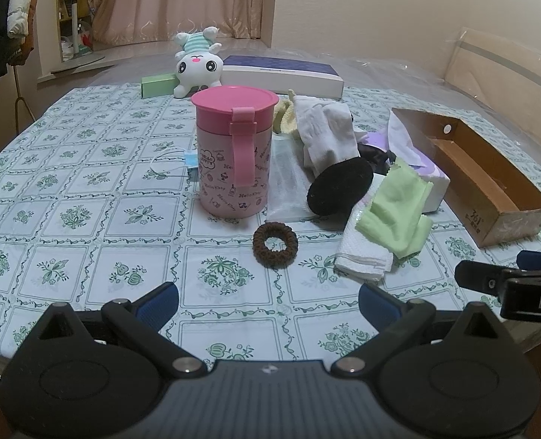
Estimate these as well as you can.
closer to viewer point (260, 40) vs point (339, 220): point (339, 220)
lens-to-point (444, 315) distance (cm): 8.2
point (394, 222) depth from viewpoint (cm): 27.0
